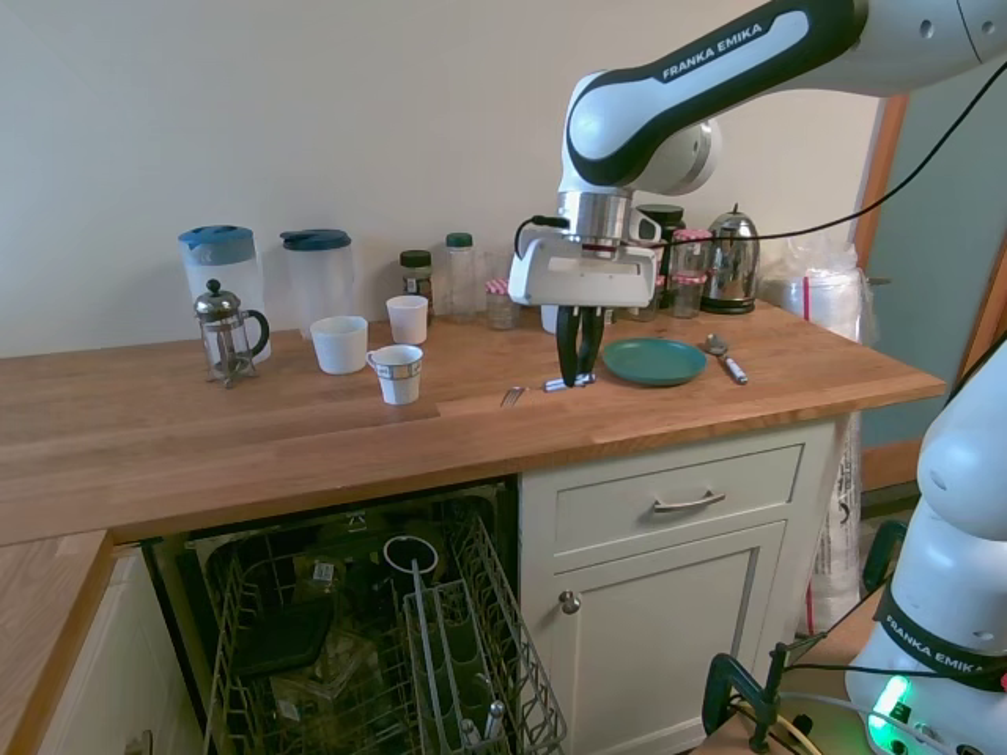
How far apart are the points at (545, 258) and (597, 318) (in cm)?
11.1
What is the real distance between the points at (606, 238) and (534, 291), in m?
0.101
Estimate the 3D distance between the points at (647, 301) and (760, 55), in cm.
33.5
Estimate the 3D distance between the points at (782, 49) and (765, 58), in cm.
1.3
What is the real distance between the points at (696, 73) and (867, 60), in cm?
12.3
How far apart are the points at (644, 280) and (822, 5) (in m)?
0.354
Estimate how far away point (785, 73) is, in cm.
47.8
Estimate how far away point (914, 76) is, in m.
0.477
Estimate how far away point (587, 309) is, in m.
0.753
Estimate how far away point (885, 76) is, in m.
0.479
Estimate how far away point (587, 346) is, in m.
0.756
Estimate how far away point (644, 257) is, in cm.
75.8
